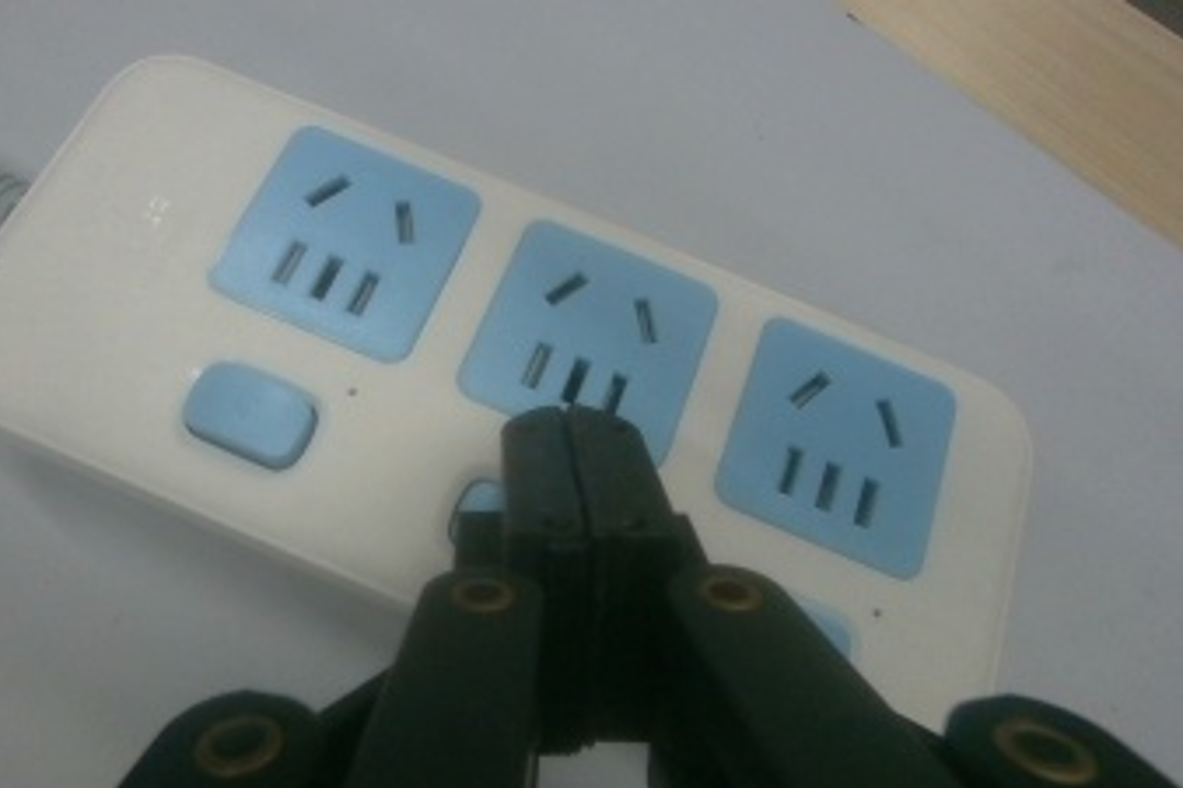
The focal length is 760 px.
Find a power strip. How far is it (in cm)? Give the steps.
Location: (267, 306)
Endpoints: (11, 217), (1004, 612)
Size in the image = √((1004 - 11)² + (612 - 217)²) = 1069 px
Actual size ≈ 16.5 cm
Distance = focal length · actual size / size in the image = 760 · 16.5 / 1069 = 11.7 cm
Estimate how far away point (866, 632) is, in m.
0.112
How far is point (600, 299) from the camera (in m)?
0.123
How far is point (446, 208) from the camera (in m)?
0.126
